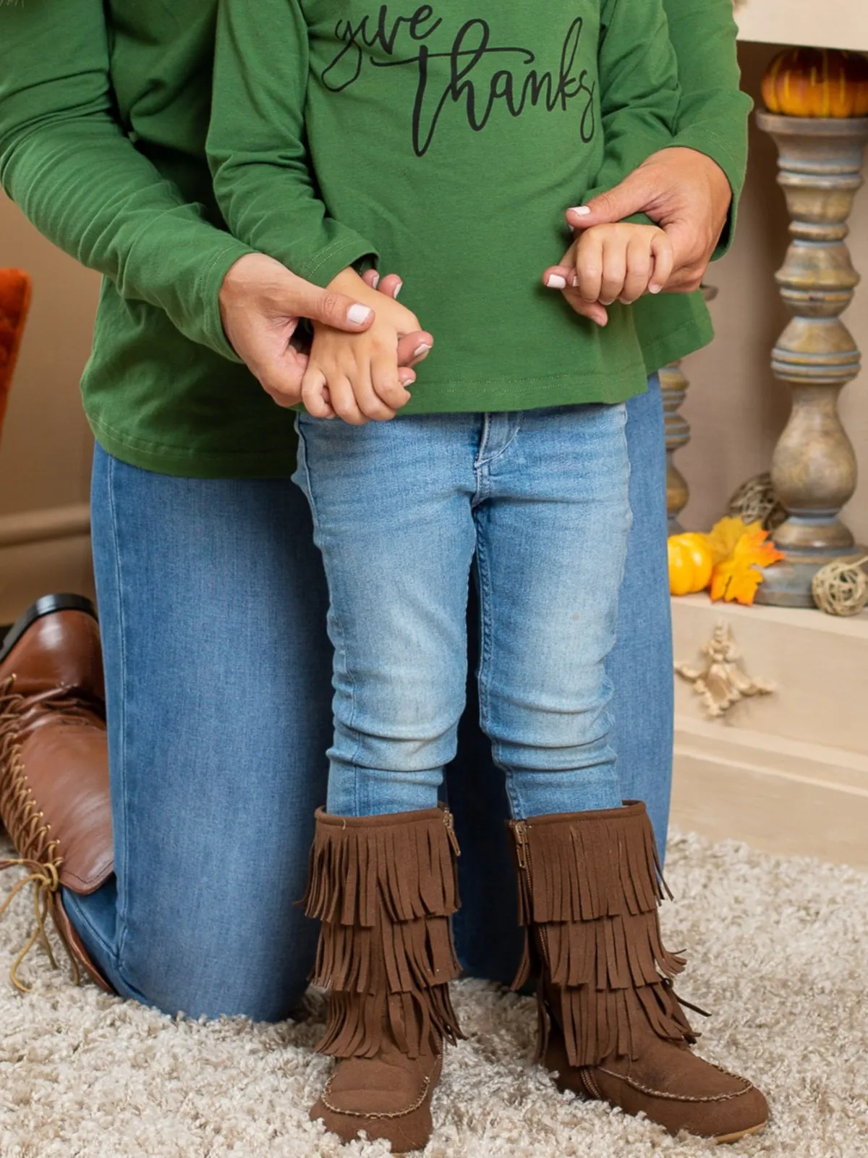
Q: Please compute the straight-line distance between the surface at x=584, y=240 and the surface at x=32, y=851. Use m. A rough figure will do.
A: roughly 0.7 m
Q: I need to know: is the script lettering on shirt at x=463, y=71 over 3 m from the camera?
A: no
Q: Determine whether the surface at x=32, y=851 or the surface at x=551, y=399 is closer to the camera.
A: the surface at x=551, y=399
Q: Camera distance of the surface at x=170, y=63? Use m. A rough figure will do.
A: roughly 1.6 m
